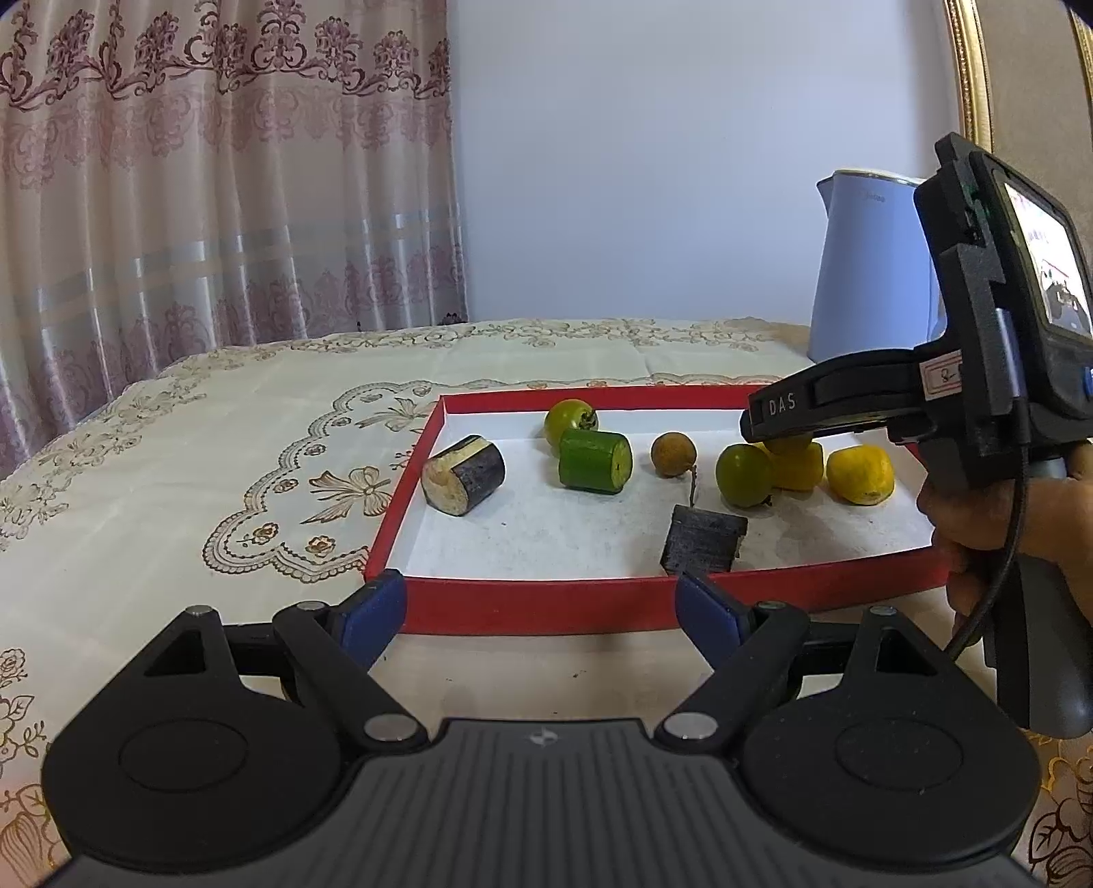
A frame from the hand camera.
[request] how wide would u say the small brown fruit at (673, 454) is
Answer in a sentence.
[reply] The width across the small brown fruit at (673, 454) works out to 27 millimeters.
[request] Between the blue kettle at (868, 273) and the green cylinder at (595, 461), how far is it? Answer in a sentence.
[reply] In the real scene, the green cylinder and the blue kettle are separated by 393 millimeters, point to point.
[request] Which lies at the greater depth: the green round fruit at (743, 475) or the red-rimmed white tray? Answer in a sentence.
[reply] Out of the green round fruit at (743, 475) and the red-rimmed white tray, the one further from the camera is the green round fruit.
